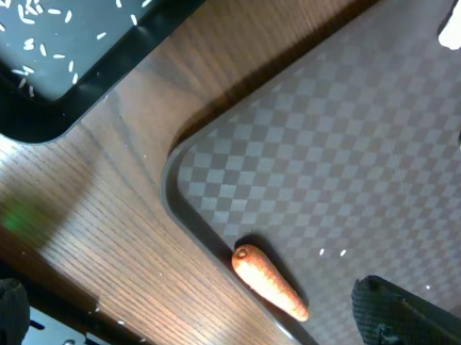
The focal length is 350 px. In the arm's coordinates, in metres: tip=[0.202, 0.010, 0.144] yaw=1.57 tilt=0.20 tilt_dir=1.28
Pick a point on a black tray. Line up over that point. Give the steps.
Black tray: pixel (32, 119)
Going straight down, the gripper lands at: (142, 113)
Offset right in the image ~ -0.064 m
Offset up in the image ~ 0.006 m
Image right, in the arm's axes = (cos(yaw), sin(yaw)) = (cos(1.57), sin(1.57)) = (0.001, 1.000)
Image up, in the arm's axes = (-sin(yaw), cos(yaw)) = (-1.000, 0.001)
Move = offset right * image right + offset up * image up = -0.064 * (0.001, 1.000) + 0.006 * (-1.000, 0.001) = (-0.006, -0.064) m
Goal = tip + move = (0.202, 0.010) + (-0.006, -0.064) = (0.196, -0.054) m
Distance to move = sqrt((-0.006)**2 + (-0.064)**2) = 0.064 m
Lined up before moving (within 0.02 m)? 0.064 >= 0.02, so no
